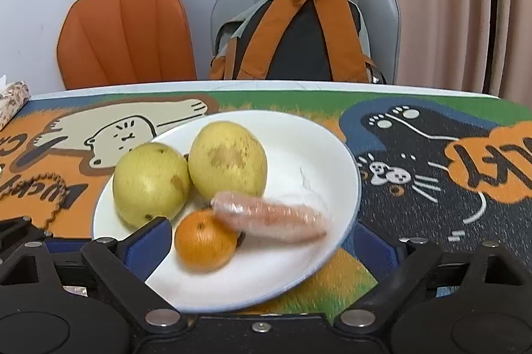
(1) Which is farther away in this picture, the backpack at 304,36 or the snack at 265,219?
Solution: That would be the backpack.
